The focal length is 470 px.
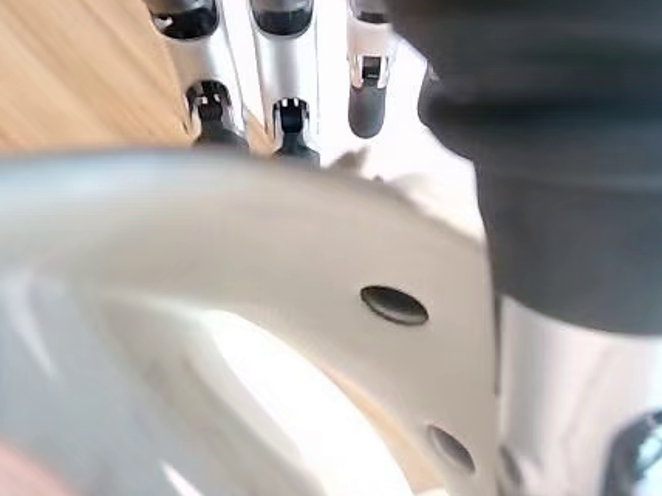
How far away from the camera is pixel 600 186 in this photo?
45 millimetres

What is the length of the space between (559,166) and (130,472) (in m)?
0.10

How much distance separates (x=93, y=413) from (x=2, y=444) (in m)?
0.01

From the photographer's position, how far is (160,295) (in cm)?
10.4

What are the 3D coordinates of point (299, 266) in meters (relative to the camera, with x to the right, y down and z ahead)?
(-0.007, 0.004, 0.095)

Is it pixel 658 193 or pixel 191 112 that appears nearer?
pixel 658 193

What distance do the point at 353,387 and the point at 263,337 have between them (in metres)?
0.02

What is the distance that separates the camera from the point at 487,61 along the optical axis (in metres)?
0.05

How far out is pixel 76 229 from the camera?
9.2 centimetres

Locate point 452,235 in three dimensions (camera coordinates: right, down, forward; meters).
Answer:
(0.020, -0.002, 0.079)

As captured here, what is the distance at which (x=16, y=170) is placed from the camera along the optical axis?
0.09 metres

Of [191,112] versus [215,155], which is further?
[191,112]

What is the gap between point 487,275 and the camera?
0.08 metres

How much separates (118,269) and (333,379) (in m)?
0.06

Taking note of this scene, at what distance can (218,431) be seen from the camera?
11.2 centimetres

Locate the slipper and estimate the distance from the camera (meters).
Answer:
(187, 348), 0.111 meters

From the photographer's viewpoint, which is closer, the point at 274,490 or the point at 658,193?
the point at 658,193

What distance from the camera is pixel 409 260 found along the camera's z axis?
8.5 cm
